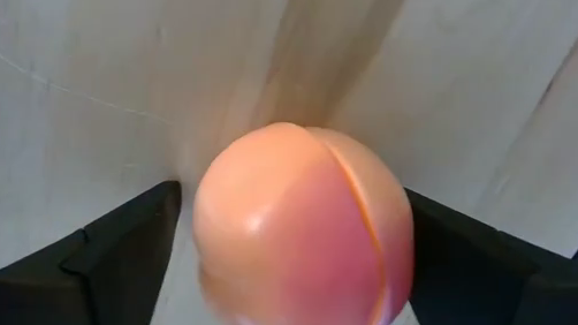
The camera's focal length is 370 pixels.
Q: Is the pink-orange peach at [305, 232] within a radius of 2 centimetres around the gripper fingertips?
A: no
